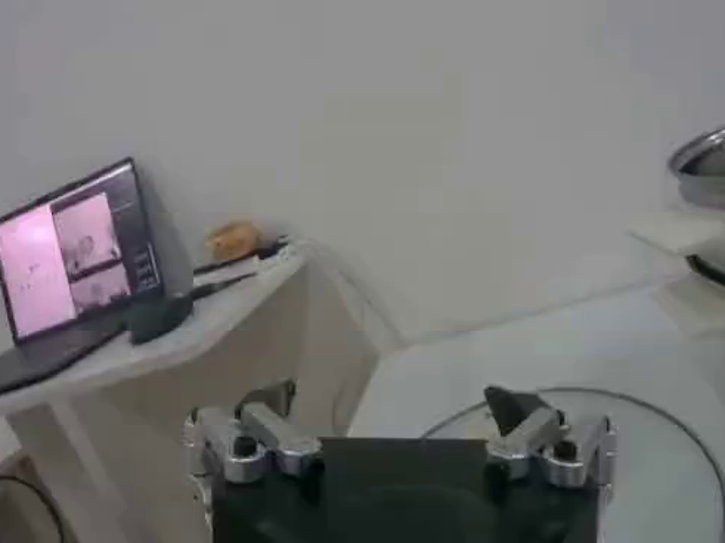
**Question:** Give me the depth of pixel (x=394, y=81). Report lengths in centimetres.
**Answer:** 68.5

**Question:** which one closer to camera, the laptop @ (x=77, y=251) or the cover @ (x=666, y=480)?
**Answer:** cover

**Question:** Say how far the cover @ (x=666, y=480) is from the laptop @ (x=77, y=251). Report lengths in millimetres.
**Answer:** 897

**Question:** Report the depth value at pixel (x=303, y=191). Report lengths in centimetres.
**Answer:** 76.3

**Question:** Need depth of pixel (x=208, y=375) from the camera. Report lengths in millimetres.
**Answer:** 895

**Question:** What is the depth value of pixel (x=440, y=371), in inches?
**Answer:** 26.3

